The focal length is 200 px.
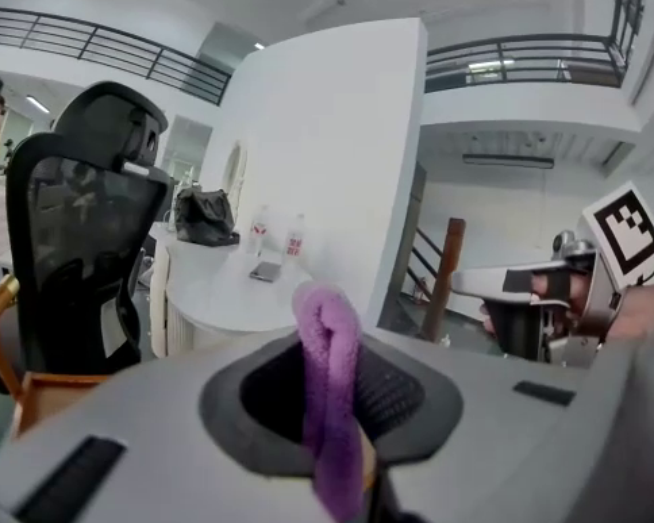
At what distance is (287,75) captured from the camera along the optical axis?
1.20 m

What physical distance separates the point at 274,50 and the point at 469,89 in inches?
86.43

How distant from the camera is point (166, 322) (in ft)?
2.88

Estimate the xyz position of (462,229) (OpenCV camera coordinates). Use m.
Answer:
(1.218, -0.255, 1.619)

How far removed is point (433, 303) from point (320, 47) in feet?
7.29

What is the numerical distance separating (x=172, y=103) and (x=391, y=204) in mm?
4045

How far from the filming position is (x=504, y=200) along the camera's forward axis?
225.4cm

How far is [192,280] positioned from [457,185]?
136.36 inches

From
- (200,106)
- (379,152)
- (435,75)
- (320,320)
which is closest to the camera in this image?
(320,320)

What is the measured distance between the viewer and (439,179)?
2874mm

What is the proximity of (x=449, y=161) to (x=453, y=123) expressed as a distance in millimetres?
1277

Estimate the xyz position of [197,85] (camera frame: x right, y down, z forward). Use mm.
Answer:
(-2356, -3061, 2426)

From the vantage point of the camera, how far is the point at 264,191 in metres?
1.22

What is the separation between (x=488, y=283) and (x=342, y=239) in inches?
25.19

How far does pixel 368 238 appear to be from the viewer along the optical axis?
69.2 centimetres

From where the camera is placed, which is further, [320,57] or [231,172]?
[231,172]

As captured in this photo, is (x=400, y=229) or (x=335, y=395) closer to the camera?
(x=335, y=395)

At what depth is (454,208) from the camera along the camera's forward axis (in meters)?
2.75

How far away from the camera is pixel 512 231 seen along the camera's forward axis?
7.249 ft

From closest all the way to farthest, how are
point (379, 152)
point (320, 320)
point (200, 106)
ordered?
point (320, 320), point (379, 152), point (200, 106)

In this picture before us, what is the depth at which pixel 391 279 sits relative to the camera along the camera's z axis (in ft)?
2.44

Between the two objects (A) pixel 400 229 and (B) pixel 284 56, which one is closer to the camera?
(A) pixel 400 229

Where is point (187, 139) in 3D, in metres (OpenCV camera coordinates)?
(-2.548, -2.104, 2.797)
